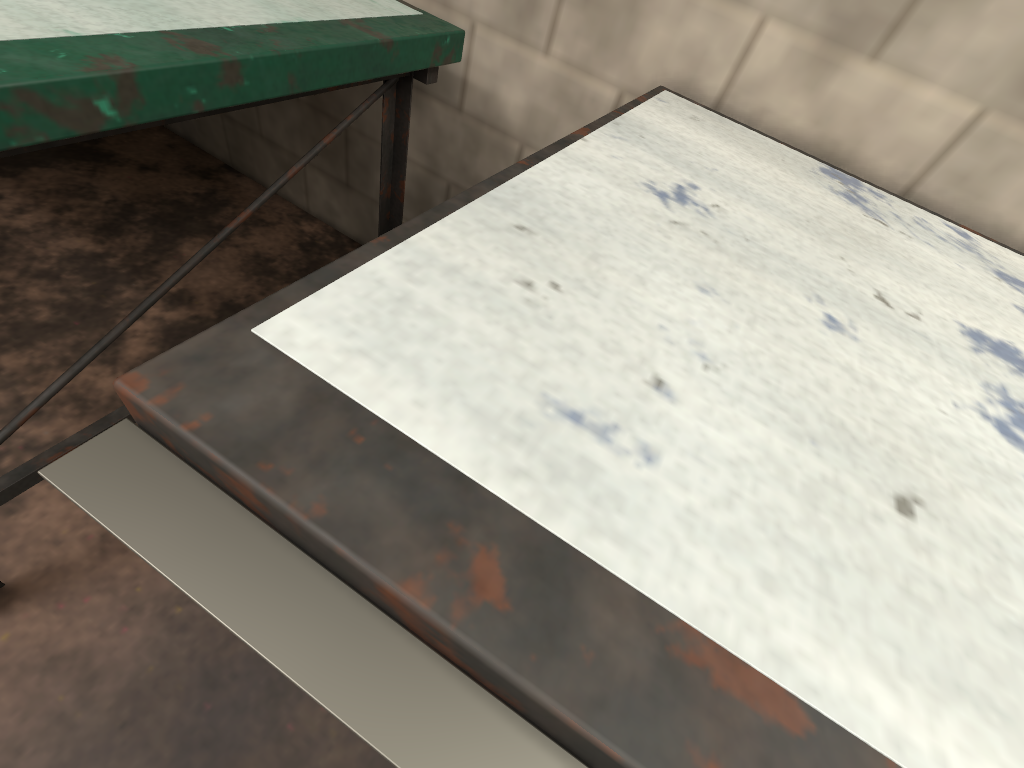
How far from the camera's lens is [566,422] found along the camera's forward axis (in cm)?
29.0

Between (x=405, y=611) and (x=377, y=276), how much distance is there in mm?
230

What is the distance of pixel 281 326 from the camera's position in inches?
11.08

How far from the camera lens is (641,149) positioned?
2.146 feet

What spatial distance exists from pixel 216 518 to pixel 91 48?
24.02 inches

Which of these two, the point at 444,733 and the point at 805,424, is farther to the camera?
the point at 805,424

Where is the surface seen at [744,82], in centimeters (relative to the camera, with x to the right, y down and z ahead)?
(46.1, -59.8, 88.8)

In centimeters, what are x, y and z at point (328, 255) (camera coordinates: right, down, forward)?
(-66.5, -46.5, 162.3)

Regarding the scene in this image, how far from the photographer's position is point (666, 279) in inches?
17.19

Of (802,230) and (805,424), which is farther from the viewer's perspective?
(802,230)

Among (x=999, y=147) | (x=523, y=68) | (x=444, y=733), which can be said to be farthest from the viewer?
(x=523, y=68)

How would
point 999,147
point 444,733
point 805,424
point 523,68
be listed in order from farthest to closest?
point 523,68 → point 999,147 → point 805,424 → point 444,733

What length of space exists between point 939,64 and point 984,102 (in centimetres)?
9.9

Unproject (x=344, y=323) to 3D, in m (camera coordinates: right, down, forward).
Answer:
(-0.111, -0.040, 0.296)

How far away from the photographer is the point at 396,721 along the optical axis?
0.200 metres

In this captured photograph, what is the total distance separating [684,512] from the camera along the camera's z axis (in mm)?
269

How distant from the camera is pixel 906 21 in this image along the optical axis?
74.3 centimetres

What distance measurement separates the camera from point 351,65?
742 mm

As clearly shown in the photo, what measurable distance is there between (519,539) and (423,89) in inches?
53.15

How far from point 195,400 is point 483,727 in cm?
21.7

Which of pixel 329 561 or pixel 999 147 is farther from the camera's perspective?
pixel 999 147

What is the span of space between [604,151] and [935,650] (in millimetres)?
600

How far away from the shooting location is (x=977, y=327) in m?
0.551
